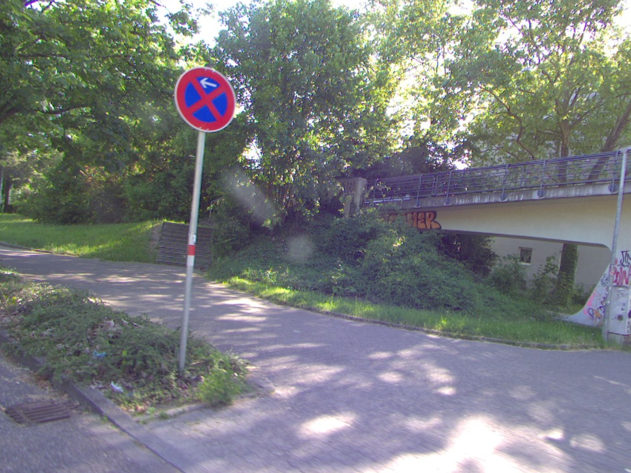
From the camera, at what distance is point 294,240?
57.5ft

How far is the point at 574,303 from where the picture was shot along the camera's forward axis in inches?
852

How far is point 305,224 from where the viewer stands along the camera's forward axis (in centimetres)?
1854

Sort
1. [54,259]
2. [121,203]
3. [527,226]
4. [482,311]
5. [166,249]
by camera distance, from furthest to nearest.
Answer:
[121,203] → [166,249] → [527,226] → [54,259] → [482,311]

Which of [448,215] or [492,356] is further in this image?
[448,215]

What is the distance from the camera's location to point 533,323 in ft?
39.5

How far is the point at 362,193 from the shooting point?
19847mm

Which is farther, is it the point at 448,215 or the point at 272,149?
the point at 448,215

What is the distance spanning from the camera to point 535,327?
1081 cm

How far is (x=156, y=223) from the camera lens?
20.4 meters

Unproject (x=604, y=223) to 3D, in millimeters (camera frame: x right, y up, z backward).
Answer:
(9507, 420, -14654)

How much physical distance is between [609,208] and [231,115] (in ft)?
47.1

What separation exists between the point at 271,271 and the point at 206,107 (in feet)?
34.6

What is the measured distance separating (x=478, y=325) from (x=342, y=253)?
735 cm

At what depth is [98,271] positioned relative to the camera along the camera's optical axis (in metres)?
13.1

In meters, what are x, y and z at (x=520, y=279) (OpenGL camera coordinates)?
(6.86, -1.38, -15.07)

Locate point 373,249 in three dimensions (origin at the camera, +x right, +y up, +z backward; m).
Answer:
(1.67, -0.37, -13.24)

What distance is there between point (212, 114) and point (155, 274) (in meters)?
10.1

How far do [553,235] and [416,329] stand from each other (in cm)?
916

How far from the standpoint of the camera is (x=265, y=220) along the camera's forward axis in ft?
66.6

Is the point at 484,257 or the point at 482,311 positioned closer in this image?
the point at 482,311

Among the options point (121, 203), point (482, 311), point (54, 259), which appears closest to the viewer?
point (482, 311)

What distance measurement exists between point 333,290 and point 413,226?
7838mm
